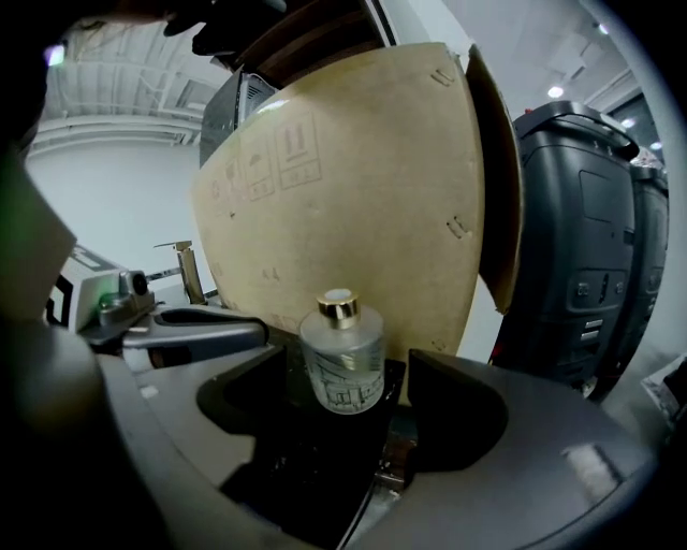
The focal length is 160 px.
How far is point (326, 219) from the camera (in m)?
0.15
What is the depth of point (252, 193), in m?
0.17
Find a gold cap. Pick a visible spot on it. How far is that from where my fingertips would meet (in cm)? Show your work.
Where the fingertips would meet: pixel (336, 348), depth ~ 10.7 cm
Gold cap: pixel (337, 304), depth ~ 9.4 cm
Ahead = object depth - fingertip depth = 9.4 - 10.7 = -1.3 cm
Right of the fingertips ~ 0.2 cm
Down from the fingertips ~ -3.4 cm
Straight-line distance = sqrt(ahead**2 + right**2 + down**2) = sqrt((-1.3)**2 + 0.2**2 + (-3.4)**2) = 3.6 cm
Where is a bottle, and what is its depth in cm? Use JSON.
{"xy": [341, 336], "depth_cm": 9.3}
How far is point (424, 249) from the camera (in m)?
0.13
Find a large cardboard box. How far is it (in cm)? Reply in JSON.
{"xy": [351, 182], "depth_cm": 12.9}
